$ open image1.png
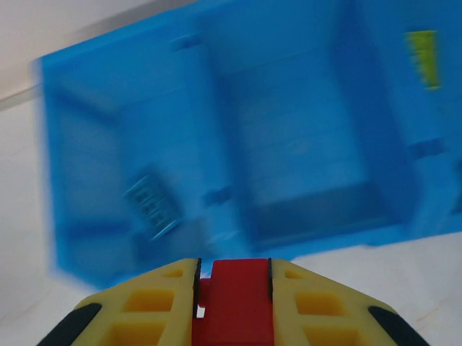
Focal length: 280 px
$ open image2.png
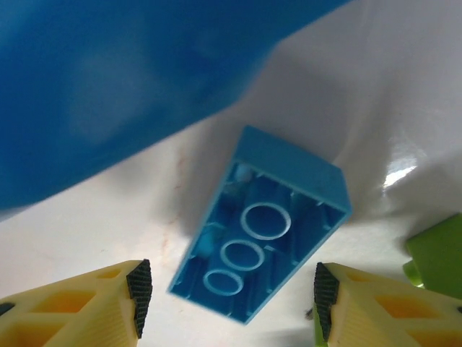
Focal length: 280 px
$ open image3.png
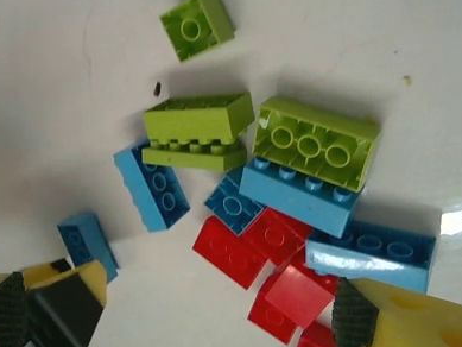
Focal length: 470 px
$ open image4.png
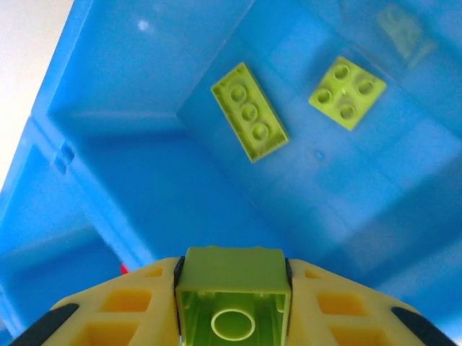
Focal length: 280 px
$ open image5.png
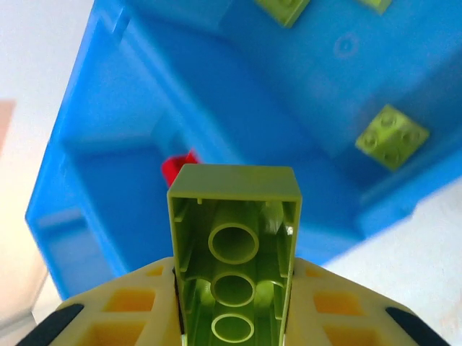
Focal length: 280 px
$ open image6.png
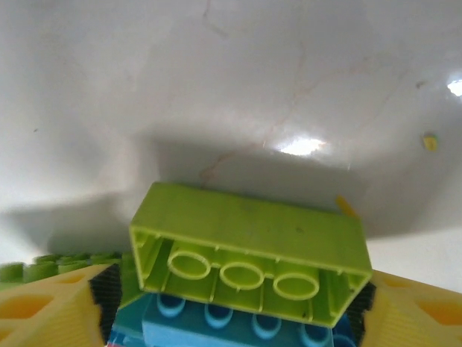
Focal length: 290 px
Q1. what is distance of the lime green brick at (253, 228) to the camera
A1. Roughly 8.0 centimetres

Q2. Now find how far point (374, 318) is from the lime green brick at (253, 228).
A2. Roughly 3.9 centimetres

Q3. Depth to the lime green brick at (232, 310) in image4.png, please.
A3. Roughly 8.0 centimetres

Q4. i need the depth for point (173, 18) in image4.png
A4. Roughly 16.0 centimetres

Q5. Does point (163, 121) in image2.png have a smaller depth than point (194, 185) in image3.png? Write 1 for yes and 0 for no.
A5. 1

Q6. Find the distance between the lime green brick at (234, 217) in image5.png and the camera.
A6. Roughly 7.3 centimetres

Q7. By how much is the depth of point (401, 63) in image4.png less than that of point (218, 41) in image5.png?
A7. 8.0 centimetres

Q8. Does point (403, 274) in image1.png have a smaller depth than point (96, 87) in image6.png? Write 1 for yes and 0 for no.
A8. 0

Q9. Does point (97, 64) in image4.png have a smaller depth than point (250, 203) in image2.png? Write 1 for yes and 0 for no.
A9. 0

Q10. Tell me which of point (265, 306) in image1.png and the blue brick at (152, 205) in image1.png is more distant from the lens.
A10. The blue brick at (152, 205) in image1.png

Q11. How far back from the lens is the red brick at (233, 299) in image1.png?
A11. Roughly 7.4 centimetres

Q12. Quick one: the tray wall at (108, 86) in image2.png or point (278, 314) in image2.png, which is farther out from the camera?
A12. Point (278, 314) in image2.png

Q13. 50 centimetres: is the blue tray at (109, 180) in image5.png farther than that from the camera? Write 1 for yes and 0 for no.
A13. 0

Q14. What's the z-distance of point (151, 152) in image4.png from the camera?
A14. Roughly 18.6 centimetres

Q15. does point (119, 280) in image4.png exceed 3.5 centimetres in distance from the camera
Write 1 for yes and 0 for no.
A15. 1

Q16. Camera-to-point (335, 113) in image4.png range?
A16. Roughly 17.2 centimetres

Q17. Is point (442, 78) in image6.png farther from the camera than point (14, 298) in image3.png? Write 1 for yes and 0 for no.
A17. 0

